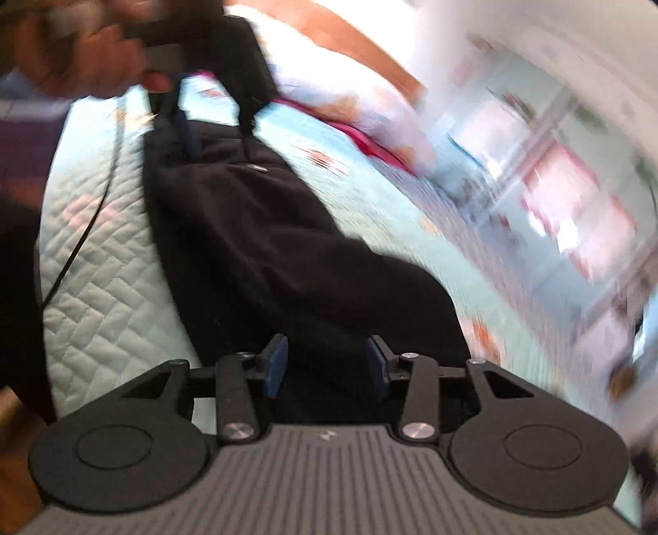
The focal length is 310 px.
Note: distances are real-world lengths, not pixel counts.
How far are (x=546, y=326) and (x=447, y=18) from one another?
6.688 feet

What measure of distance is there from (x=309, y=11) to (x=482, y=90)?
185.3 cm

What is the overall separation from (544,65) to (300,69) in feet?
7.676

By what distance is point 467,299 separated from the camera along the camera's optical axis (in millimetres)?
696

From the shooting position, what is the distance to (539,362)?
71.2 cm

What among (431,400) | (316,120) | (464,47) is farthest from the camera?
(464,47)

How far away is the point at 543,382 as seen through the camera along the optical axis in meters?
0.622

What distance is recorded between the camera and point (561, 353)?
96.5cm

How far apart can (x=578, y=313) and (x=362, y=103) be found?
216.1cm

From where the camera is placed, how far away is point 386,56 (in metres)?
1.407

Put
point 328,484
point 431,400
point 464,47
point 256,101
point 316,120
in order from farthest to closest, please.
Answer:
point 464,47 > point 316,120 > point 256,101 > point 431,400 > point 328,484

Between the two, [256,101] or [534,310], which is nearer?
[256,101]

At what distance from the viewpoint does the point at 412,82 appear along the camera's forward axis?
1.650m

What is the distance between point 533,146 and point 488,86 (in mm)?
685

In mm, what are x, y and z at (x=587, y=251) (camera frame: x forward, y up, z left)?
(1724, 157, -1934)

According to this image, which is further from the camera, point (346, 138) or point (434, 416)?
point (346, 138)

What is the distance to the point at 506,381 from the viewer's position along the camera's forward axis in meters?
0.072

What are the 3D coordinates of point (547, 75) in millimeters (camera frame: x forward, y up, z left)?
(1698, 1648, -1826)

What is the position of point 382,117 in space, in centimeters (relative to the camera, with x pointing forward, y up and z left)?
(115.2, 64.2, -21.5)

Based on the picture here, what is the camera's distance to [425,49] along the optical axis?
1635mm

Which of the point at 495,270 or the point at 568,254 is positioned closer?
the point at 495,270

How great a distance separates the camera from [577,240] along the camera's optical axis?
1770 millimetres

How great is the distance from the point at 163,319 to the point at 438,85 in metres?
2.521
